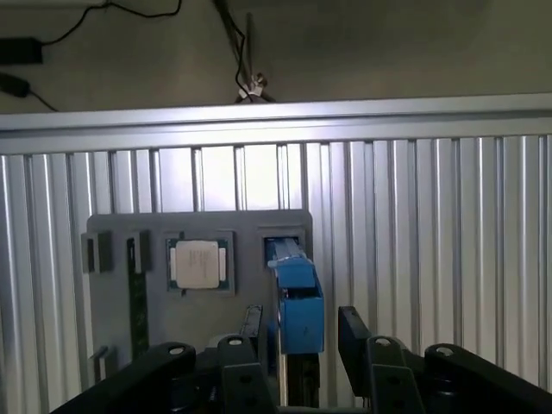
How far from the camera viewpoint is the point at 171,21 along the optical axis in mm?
1118

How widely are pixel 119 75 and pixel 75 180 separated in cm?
97.3

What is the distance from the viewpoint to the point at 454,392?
0.091 meters

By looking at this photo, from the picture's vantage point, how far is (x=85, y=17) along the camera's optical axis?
1.118 metres

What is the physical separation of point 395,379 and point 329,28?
1223mm

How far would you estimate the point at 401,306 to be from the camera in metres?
0.316

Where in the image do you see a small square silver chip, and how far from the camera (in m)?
(197, 261), 0.297 m

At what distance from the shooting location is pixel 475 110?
30.6 cm

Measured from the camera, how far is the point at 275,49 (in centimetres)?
111.4

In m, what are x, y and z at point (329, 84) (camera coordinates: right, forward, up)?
(0.176, 1.114, 0.418)

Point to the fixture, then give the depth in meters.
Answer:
(121, 250), 0.311 meters

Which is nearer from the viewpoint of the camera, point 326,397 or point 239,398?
point 239,398

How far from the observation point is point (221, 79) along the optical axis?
1.121m

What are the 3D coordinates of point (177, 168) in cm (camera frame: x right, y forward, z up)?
(-9.1, 31.3, 3.9)

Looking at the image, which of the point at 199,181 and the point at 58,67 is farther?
the point at 58,67

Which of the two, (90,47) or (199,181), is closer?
(199,181)

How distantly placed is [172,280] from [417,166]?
0.809ft

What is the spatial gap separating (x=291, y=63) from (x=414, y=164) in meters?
0.918

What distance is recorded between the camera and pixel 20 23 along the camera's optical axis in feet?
3.657
